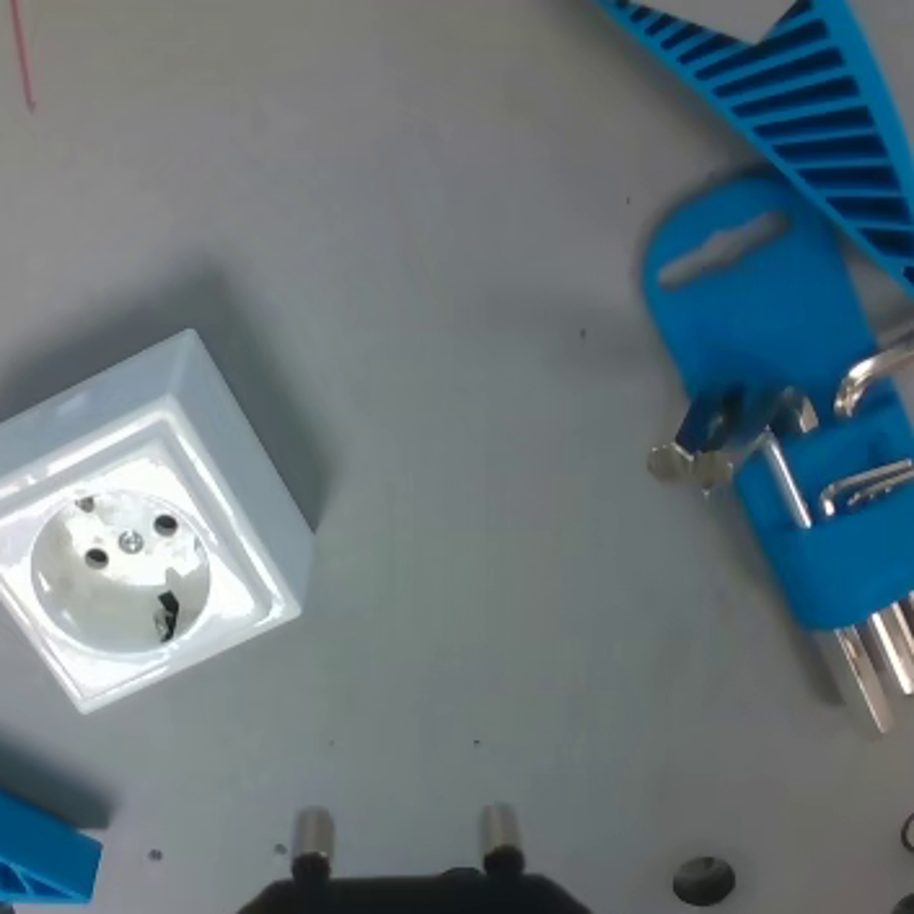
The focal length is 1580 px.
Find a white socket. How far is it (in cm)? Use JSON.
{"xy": [125, 513], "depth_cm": 36.6}
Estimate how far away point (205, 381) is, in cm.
36.9
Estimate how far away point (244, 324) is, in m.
0.38
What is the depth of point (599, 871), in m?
0.46
